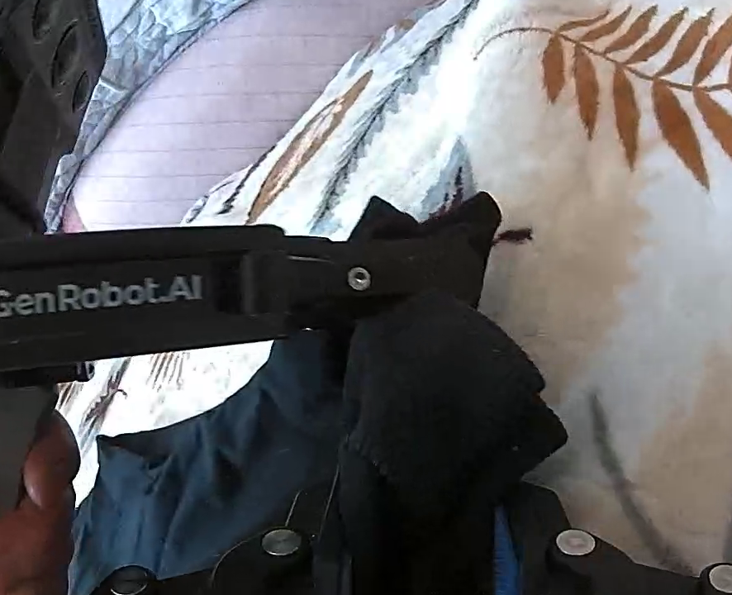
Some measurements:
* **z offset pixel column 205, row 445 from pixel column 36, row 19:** 0.112 metres
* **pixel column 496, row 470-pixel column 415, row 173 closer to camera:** Pixel column 496, row 470
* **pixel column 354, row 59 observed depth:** 0.494 metres
